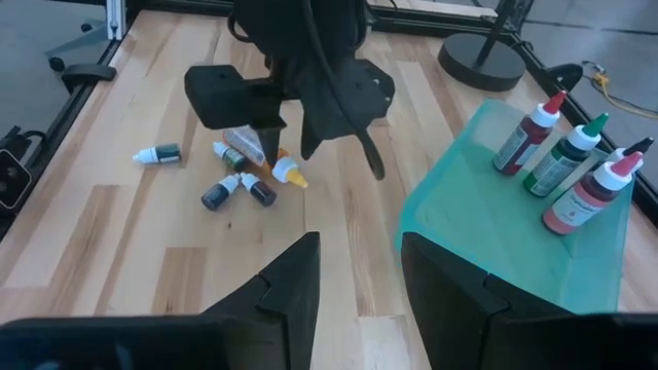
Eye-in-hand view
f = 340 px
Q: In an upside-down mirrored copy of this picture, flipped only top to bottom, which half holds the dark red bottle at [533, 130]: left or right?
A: right
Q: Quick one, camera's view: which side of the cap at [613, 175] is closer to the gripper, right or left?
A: left
